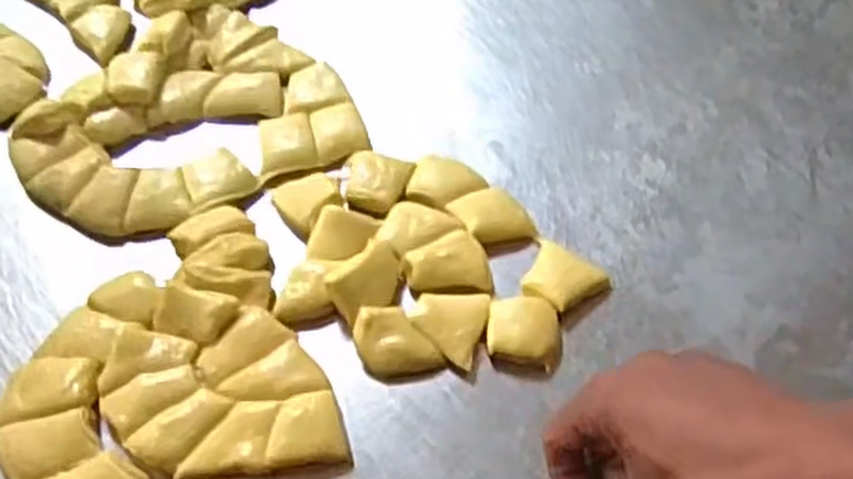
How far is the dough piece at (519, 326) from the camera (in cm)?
47.0
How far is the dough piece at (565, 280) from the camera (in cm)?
48.7
